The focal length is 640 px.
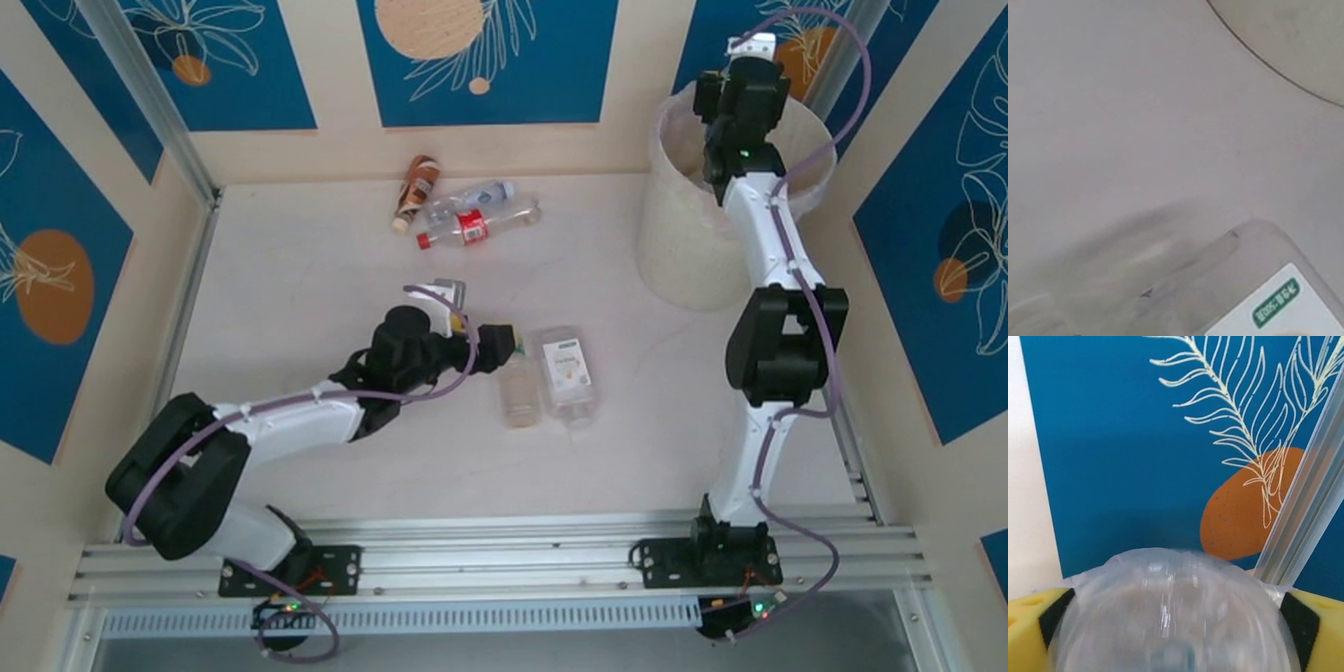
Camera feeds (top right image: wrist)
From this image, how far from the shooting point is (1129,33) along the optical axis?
38.1cm

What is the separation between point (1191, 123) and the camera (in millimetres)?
362

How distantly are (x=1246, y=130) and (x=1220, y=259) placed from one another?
0.15 metres

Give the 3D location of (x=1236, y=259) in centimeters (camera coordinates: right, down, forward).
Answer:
(2.4, 3.6, 25.0)

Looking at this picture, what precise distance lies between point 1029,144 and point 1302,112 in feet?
0.67

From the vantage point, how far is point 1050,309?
0.696ft

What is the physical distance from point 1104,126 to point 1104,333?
11.1 cm

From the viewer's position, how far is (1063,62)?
338 millimetres

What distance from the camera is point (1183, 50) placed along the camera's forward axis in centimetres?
39.8

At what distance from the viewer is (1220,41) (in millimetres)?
425

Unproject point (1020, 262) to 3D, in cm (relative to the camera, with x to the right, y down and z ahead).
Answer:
(-6.4, 3.8, 25.9)

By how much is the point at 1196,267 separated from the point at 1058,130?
0.11 metres

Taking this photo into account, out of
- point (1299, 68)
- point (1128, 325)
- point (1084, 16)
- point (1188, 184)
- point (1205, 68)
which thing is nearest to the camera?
point (1128, 325)

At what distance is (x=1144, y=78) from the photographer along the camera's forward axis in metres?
0.36

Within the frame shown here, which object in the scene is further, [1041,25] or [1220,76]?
[1220,76]

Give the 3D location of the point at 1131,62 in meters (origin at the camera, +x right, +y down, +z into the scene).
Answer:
(-0.026, -0.061, 0.366)

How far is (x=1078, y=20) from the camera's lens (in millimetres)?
364

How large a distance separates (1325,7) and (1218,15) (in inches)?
3.13

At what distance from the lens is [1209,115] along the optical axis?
37.4 centimetres

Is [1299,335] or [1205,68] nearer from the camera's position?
[1299,335]

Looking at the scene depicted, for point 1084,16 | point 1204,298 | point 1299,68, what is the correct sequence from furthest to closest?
1. point 1299,68
2. point 1084,16
3. point 1204,298

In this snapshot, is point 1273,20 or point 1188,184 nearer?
point 1188,184

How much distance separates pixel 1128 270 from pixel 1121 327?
0.03 m
